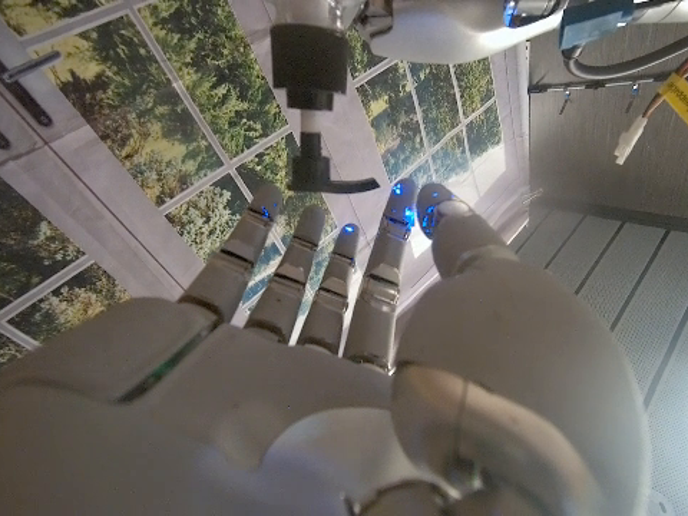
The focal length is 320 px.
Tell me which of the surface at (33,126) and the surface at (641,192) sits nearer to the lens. The surface at (33,126).
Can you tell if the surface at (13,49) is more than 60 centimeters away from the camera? No.
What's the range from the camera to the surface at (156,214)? 46.5 centimeters.
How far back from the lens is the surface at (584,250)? 161.4 centimeters.
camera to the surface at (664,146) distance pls 139.1 centimeters.
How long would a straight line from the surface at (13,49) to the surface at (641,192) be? 223.0 centimeters.
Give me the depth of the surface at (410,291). 78.6 centimeters.
